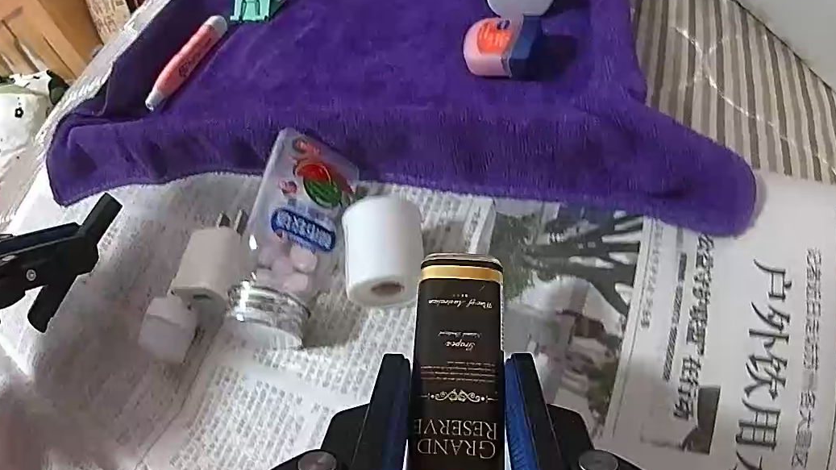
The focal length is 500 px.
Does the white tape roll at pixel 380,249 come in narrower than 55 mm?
Yes
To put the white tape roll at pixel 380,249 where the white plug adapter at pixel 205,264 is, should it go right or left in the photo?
Left
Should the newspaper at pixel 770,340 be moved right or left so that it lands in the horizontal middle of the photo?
Left
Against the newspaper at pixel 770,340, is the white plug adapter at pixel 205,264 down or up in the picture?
Up
